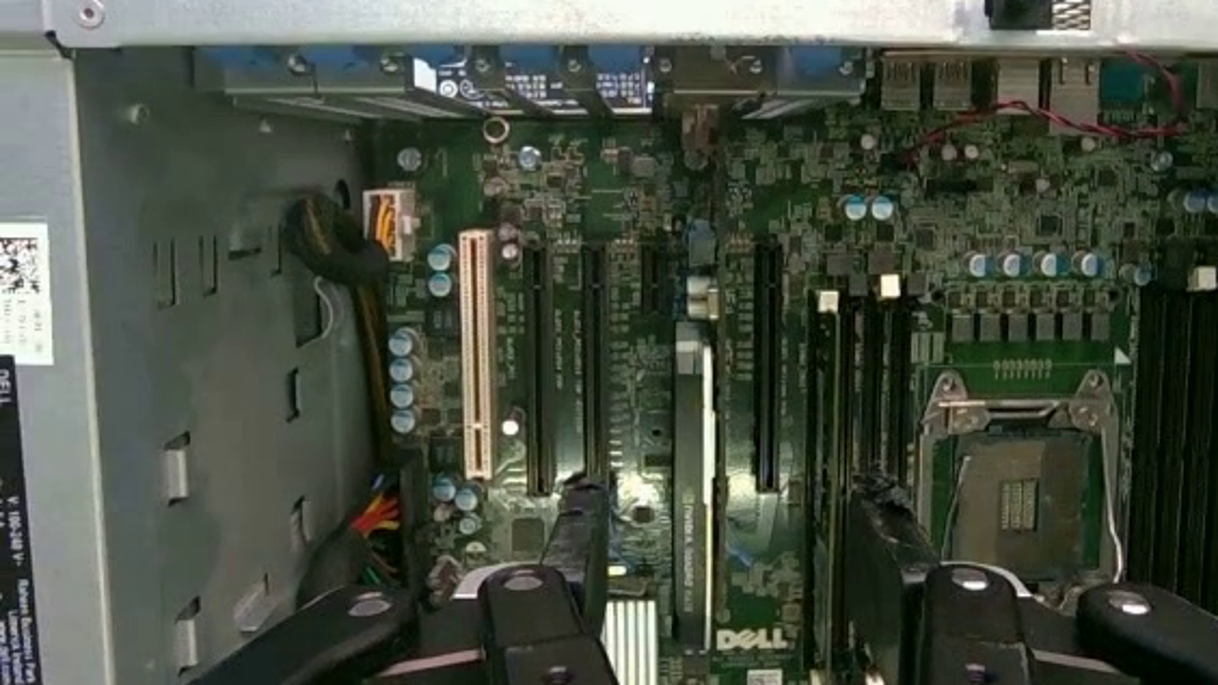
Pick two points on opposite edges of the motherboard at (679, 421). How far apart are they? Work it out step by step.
True span ≈ 26.7 cm
Edge pixels: (425, 456), (1147, 359)
Span in the image = √((1147 - 425)² + (456 - 359)²) = 728 px
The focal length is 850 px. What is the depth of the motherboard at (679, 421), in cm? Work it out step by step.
Depth = focal length · true span / span in the image = 850 · 26.7 / 728 = 31.2 cm
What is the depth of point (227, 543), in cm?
20.4
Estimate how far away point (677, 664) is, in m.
0.32
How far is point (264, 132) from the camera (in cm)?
22.4
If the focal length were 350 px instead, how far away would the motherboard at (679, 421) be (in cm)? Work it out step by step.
Depth = focal length · true span / span in the image = 350 · 26.7 / 728 = 12.8 cm
